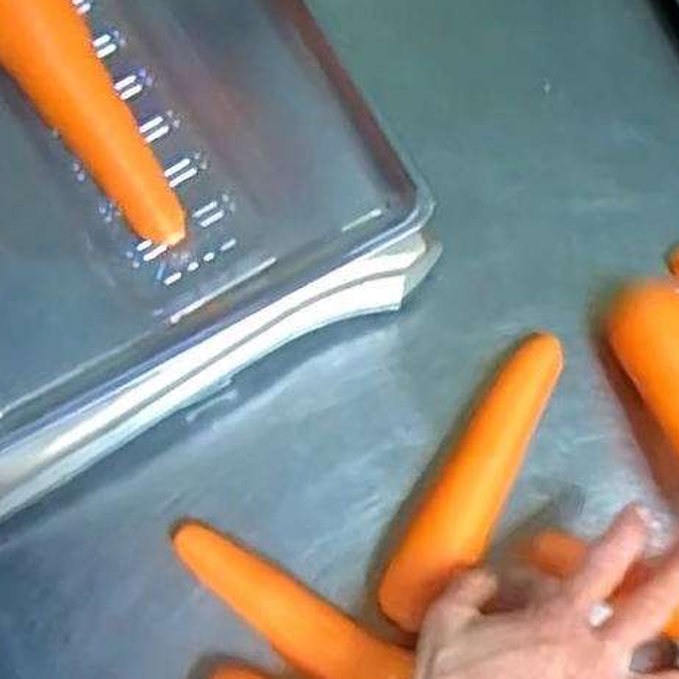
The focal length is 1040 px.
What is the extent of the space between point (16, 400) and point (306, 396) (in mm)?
182

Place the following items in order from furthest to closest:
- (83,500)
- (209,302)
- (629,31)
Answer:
1. (629,31)
2. (83,500)
3. (209,302)

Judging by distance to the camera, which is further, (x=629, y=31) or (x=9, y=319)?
(x=629, y=31)

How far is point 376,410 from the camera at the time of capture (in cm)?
57.8

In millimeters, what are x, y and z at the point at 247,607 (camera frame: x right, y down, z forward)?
(-47, 138, 529)

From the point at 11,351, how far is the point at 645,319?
1.035 ft

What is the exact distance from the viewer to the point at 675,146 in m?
0.613

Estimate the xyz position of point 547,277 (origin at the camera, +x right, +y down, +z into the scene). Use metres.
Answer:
(0.119, -0.036, 0.593)

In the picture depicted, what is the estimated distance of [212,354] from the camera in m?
0.503

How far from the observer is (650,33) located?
630mm

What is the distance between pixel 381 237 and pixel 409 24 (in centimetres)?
24.2

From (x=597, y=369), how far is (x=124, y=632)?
0.295 meters

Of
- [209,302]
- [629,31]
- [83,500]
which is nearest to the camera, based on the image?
[209,302]

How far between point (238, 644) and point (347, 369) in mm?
163

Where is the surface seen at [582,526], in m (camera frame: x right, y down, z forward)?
(0.133, 0.102, 0.562)

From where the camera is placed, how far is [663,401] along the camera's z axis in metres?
0.530

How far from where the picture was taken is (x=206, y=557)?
0.531 metres

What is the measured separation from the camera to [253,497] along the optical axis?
567mm

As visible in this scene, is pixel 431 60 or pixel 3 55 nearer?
pixel 3 55

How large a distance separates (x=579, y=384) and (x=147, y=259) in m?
0.248

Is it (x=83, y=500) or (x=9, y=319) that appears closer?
(x=9, y=319)

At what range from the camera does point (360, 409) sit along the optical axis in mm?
581

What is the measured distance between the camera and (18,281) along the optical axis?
0.482 metres
